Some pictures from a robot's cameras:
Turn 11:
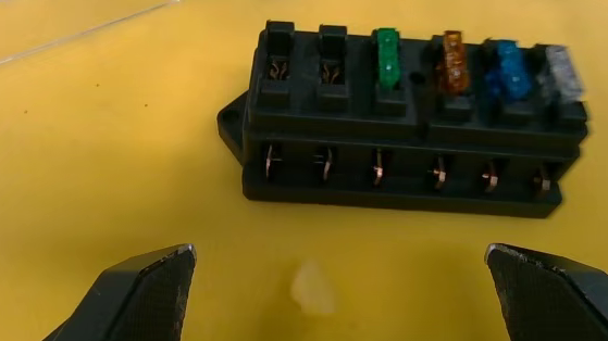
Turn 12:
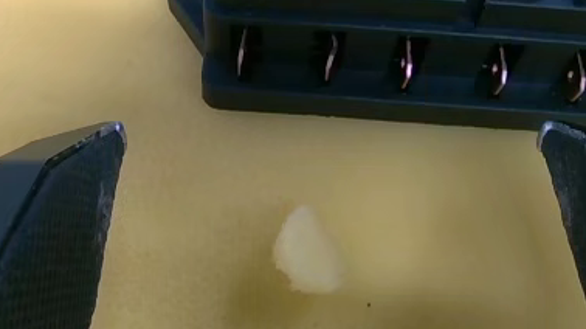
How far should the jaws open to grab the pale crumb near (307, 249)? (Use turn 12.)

11 millimeters

